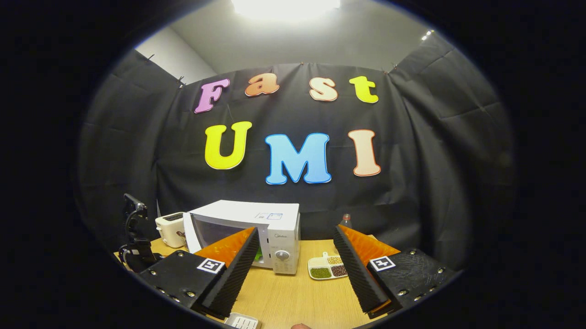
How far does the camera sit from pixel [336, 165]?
about 29.6 inches
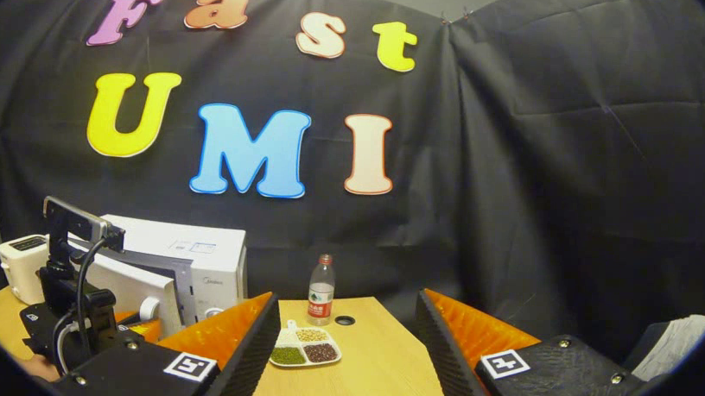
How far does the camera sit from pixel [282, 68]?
about 31.4 inches
